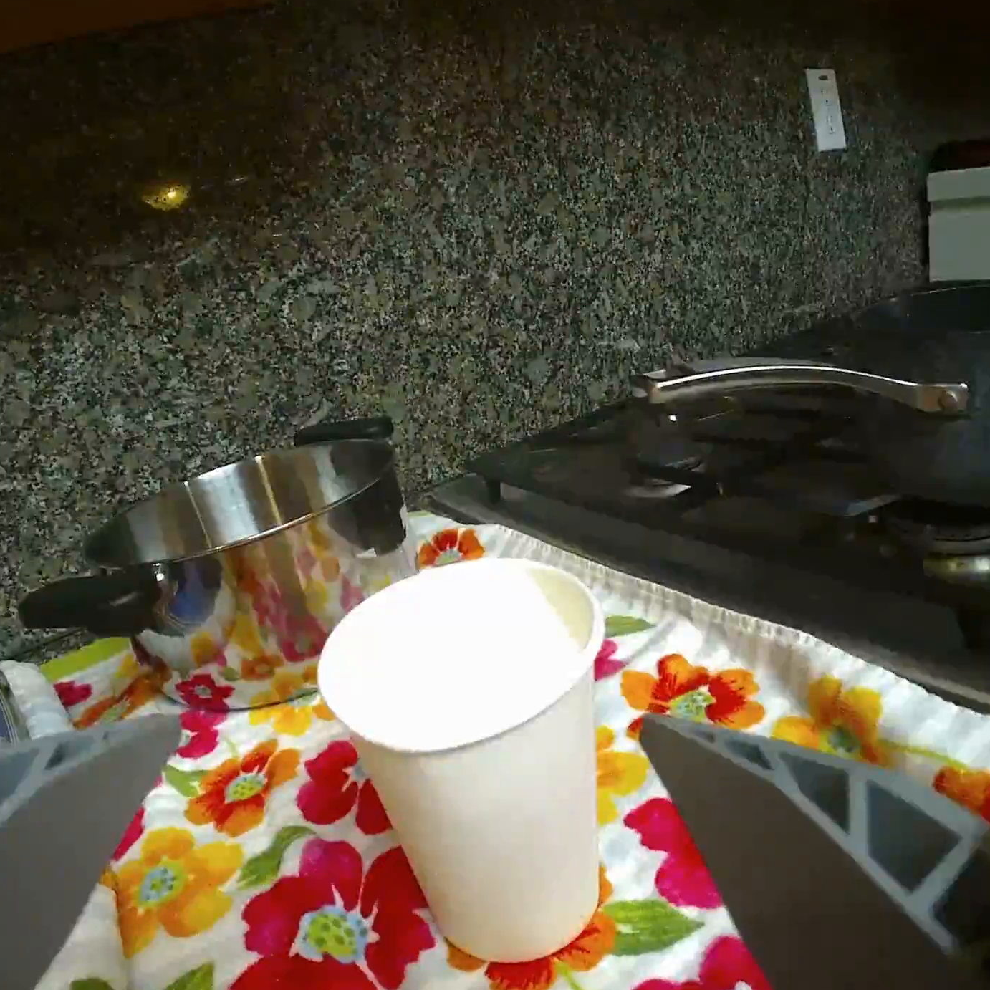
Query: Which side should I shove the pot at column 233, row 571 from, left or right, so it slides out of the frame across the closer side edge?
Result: right
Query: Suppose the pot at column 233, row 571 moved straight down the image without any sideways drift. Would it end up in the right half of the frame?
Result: no
